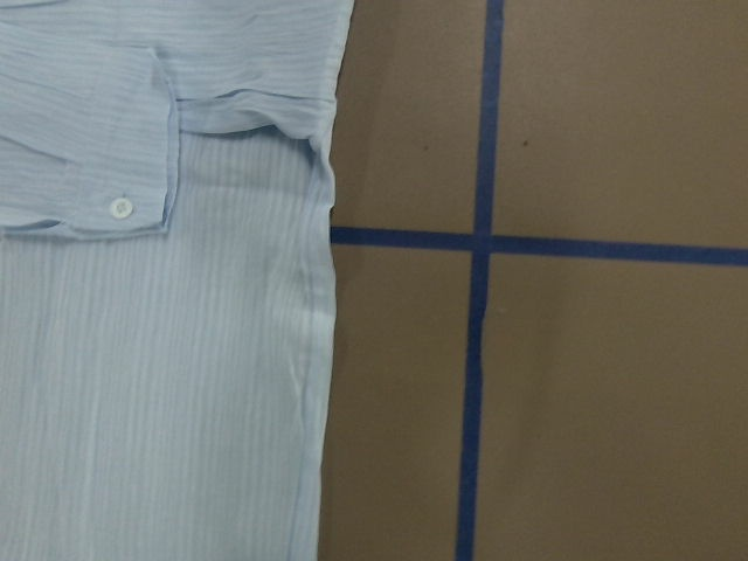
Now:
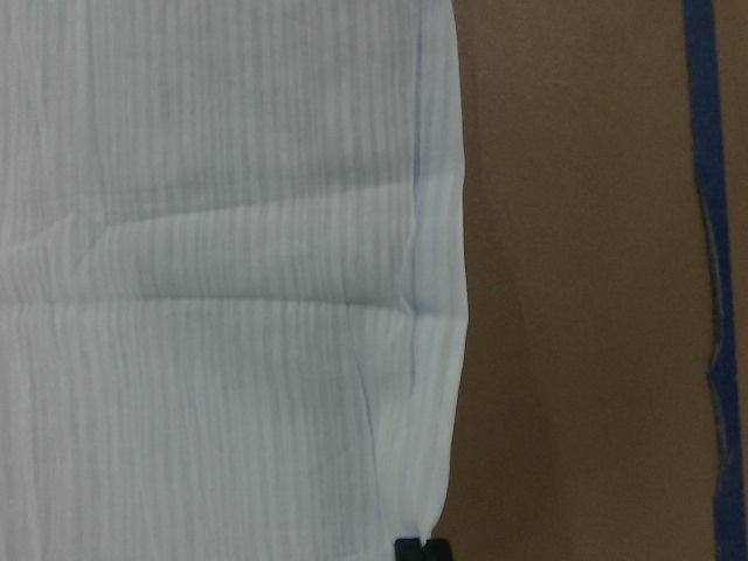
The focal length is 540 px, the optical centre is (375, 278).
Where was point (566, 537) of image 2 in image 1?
out of view
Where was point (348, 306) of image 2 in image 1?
out of view
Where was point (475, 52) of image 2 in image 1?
[330, 496]
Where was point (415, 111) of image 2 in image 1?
[290, 527]
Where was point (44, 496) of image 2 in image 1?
out of view
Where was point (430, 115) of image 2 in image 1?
[298, 532]
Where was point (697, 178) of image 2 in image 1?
out of view
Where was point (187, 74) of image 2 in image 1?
[153, 478]
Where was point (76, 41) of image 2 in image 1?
[85, 443]
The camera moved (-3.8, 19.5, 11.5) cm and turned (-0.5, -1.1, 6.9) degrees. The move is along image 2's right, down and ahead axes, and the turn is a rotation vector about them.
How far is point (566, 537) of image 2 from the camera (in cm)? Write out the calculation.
In image 1: out of view, so can't triangulate
Depth by eye ≈ 17.8 cm
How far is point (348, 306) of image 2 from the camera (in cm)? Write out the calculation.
In image 1: out of view, so can't triangulate
Depth by eye ≈ 18.5 cm
